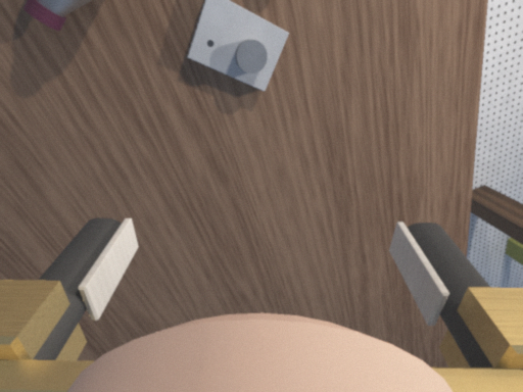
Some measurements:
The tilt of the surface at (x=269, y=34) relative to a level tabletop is 0°.
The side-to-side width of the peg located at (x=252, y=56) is 3.4 cm.
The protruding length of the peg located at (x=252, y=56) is 1.3 cm.
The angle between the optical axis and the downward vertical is 31°.
